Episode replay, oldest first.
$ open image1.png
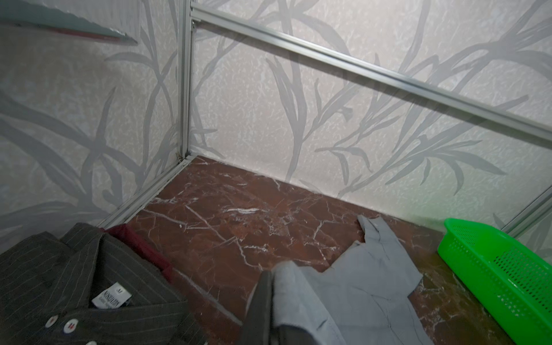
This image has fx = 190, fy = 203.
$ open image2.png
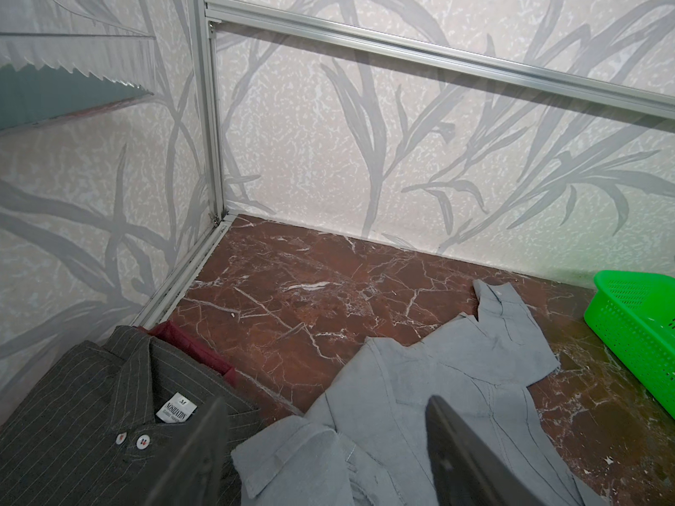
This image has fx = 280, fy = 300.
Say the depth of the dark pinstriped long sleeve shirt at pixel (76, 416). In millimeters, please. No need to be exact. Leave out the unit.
283
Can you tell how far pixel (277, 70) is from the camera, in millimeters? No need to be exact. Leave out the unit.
561
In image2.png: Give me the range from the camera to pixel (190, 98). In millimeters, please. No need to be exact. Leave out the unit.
548
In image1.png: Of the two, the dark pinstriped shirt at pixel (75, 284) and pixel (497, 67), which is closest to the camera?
dark pinstriped shirt at pixel (75, 284)
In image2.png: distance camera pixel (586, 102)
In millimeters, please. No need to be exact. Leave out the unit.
555
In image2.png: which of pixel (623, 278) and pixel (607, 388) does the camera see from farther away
pixel (623, 278)
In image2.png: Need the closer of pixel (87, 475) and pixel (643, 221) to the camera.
pixel (87, 475)
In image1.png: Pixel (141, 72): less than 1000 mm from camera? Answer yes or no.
Yes.
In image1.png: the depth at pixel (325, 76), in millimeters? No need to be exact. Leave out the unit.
560
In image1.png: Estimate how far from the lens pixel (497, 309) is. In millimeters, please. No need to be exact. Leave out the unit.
446
